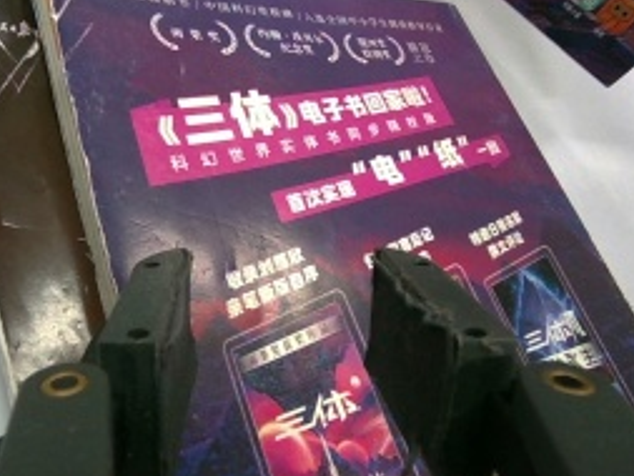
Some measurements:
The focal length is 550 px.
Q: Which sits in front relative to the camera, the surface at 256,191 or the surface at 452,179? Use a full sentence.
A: Of the surface at 256,191 and the surface at 452,179, nearest the camera position is the surface at 256,191.
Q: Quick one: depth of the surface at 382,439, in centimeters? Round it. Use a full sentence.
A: The surface at 382,439 appears at a camera distance of 14 centimeters.
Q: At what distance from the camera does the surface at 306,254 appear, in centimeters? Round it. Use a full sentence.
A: The photo places the surface at 306,254 at a depth of 15 centimeters.
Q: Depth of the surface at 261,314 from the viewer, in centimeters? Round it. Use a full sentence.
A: The photo places the surface at 261,314 at a depth of 14 centimeters.
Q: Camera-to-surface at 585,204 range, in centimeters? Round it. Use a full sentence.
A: The distance from the camera to the surface at 585,204 is 26 centimeters.
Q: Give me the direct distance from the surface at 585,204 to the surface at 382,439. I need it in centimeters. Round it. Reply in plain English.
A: Straight-line distance, the surface at 585,204 to the surface at 382,439: 17 centimeters.
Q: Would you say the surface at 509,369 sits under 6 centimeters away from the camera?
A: No.
